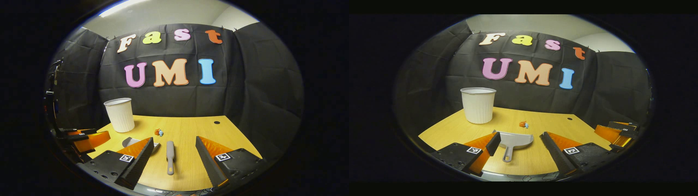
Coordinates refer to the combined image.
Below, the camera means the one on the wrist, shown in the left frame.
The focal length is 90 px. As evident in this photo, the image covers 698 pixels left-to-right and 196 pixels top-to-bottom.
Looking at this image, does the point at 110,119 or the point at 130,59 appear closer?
the point at 110,119

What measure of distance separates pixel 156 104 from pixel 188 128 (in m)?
0.492

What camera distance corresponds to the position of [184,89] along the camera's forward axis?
90.1 centimetres

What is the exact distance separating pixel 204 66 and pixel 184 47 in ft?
1.107

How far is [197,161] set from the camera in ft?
0.974

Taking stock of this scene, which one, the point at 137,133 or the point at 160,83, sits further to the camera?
the point at 160,83

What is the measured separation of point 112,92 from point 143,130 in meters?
0.825

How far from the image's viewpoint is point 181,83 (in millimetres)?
894

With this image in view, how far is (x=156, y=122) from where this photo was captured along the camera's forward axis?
0.817m

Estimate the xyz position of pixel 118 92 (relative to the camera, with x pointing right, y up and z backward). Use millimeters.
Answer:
(-758, 114, -994)

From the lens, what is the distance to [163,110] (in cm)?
97.0

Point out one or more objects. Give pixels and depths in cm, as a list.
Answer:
- trash (160,132): 58.0 cm
- bin (120,114): 54.3 cm
- dustpan (128,141): 45.3 cm
- small grey broom (170,155): 30.9 cm

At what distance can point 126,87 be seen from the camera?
0.967 m

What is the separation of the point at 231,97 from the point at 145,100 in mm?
1001

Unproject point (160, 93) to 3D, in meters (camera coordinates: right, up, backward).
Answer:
(-0.152, 0.082, -0.935)

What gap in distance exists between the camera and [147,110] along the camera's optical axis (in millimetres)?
992

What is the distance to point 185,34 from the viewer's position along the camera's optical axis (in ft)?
2.483
